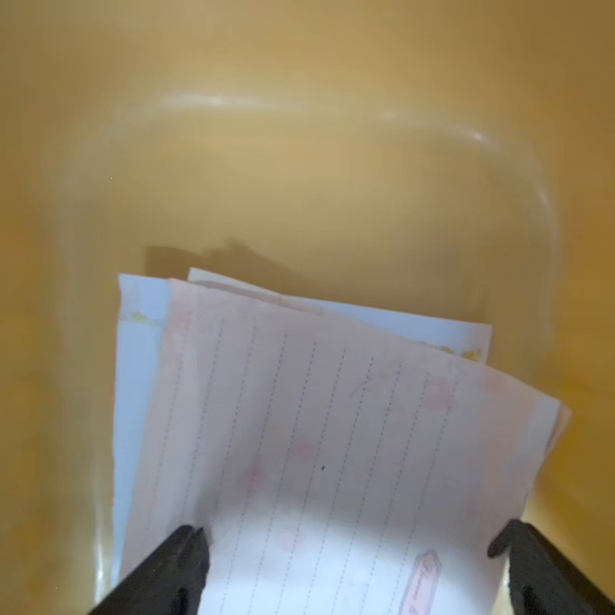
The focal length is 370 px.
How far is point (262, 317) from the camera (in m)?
0.098
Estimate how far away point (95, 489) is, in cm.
10.3
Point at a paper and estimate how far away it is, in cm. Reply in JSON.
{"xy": [348, 450], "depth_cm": 10.4}
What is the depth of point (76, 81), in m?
0.077
